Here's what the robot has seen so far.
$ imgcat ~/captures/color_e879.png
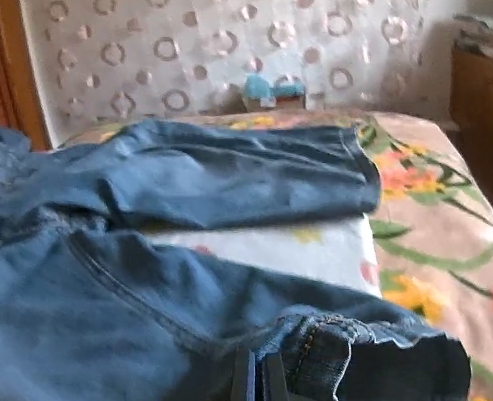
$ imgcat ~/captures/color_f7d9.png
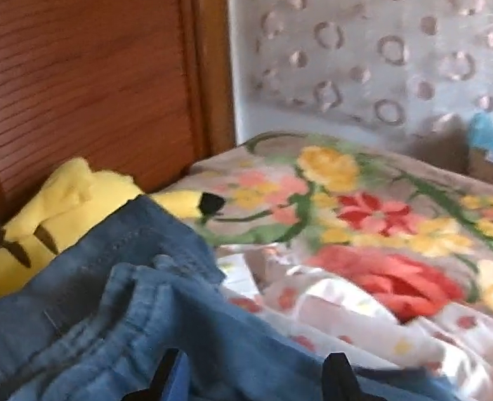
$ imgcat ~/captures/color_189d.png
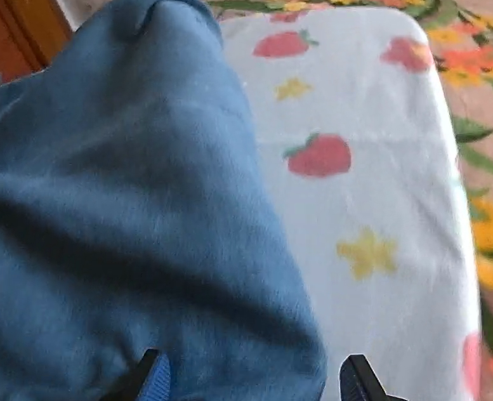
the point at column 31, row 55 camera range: 121.0 cm.
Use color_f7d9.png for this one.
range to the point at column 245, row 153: 123.8 cm.
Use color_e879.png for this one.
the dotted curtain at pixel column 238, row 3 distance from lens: 195.2 cm.
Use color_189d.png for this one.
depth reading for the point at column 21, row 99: 20.4 cm.
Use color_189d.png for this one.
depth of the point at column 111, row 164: 15.0 cm.
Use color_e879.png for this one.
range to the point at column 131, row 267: 27.1 cm.
